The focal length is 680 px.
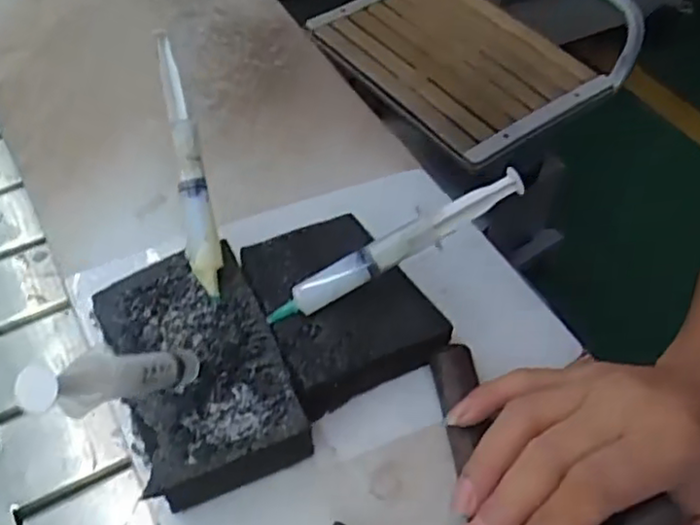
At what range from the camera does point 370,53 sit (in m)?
1.000

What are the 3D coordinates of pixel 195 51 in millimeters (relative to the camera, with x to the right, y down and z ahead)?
(-123, -168, 535)

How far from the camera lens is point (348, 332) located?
355mm

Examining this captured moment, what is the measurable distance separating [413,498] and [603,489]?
96 mm

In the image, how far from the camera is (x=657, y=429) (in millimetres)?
291

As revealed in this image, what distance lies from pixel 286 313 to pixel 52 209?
0.203 metres

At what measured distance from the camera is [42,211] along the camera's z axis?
454 mm

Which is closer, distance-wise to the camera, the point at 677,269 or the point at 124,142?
the point at 124,142

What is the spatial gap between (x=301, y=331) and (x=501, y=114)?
2.301 ft

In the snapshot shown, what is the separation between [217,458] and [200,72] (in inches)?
12.53

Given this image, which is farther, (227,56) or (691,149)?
(691,149)

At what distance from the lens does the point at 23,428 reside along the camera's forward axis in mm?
405

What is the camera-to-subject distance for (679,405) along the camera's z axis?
0.299m

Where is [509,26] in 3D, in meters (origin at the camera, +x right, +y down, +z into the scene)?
(0.253, -0.373, 1.075)

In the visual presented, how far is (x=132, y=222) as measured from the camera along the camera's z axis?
1.428 feet

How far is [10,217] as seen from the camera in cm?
49.7

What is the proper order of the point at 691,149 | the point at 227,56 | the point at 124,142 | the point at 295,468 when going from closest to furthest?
the point at 295,468
the point at 124,142
the point at 227,56
the point at 691,149

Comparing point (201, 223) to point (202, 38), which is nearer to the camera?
point (201, 223)

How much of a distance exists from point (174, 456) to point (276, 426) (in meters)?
0.048

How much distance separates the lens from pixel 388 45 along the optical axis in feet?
3.303

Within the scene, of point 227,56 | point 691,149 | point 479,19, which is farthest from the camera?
point 691,149

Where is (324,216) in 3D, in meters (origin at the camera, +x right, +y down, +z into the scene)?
(-0.017, -0.031, 0.452)

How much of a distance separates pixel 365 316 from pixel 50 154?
0.269 m
